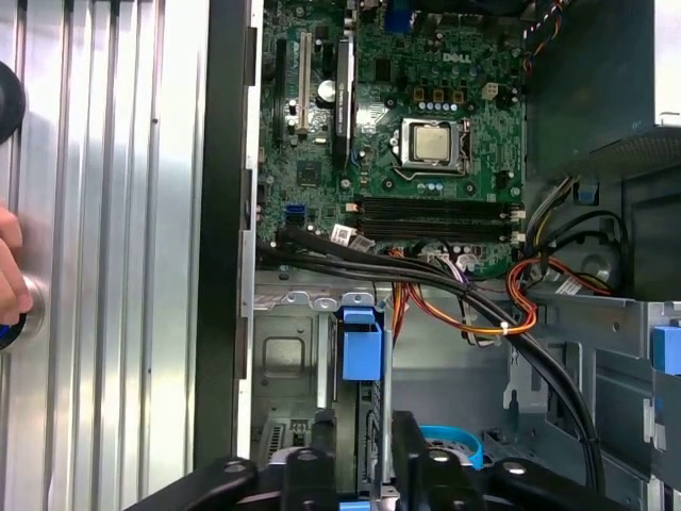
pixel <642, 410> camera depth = 0.246 m
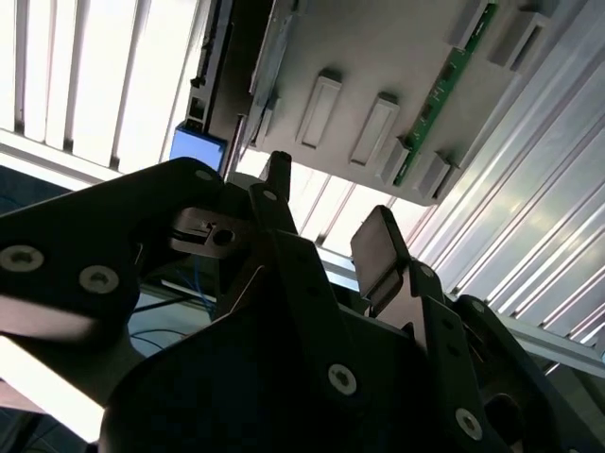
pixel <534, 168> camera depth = 0.316 m
